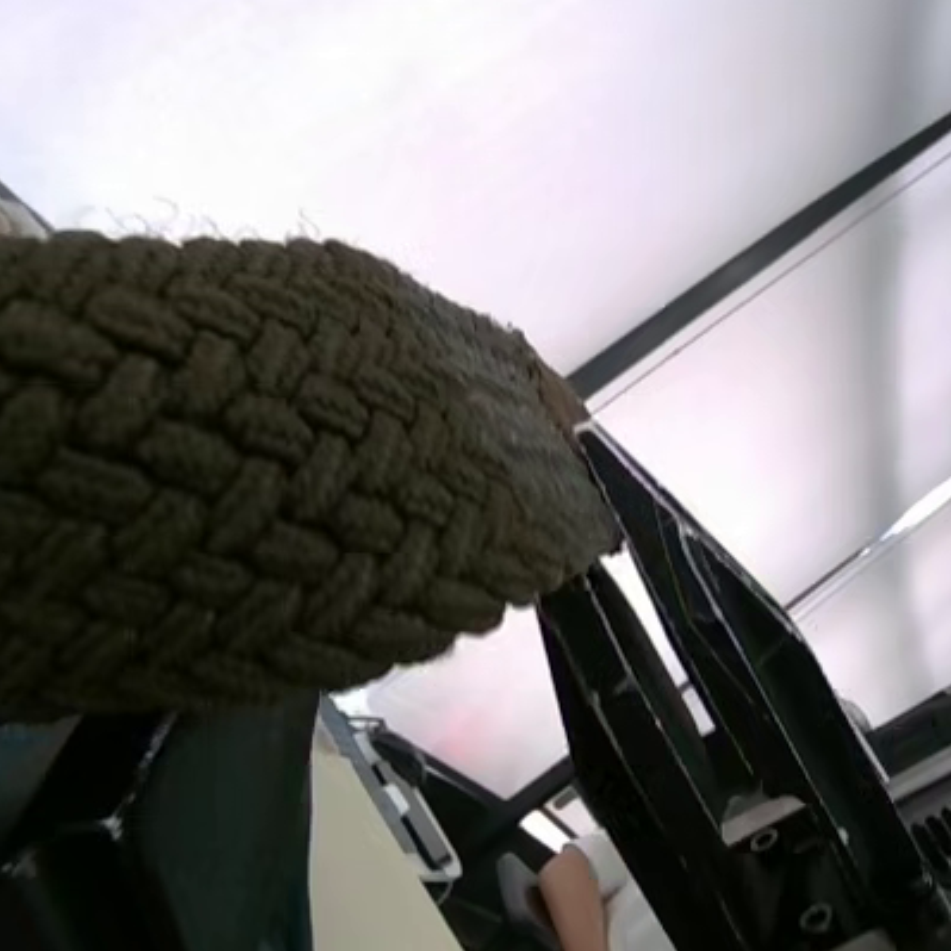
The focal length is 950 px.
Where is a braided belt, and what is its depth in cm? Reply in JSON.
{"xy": [139, 475], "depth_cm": 6.1}
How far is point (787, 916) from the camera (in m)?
0.127
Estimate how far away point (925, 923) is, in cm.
11.9
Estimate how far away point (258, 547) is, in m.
0.063
